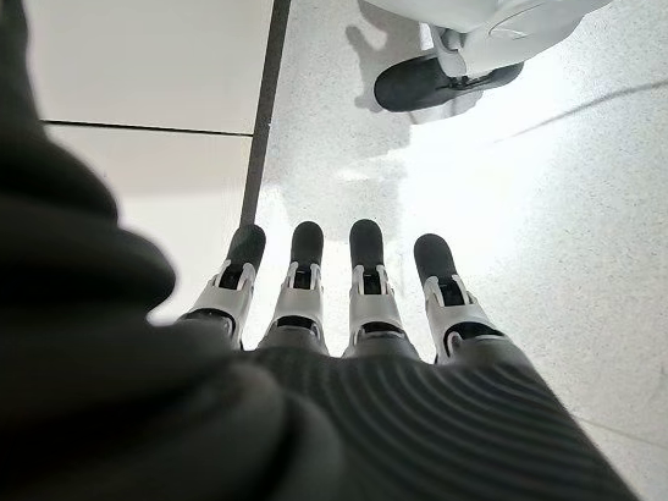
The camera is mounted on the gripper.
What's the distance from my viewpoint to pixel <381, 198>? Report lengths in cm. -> 57.7 cm
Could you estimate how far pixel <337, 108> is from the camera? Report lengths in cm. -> 57.0 cm
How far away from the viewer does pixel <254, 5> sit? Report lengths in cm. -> 41.6 cm
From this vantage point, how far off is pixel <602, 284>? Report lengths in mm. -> 517 mm
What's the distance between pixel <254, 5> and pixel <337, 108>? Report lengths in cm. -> 19.4 cm
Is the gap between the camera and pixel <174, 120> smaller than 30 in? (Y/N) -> Y
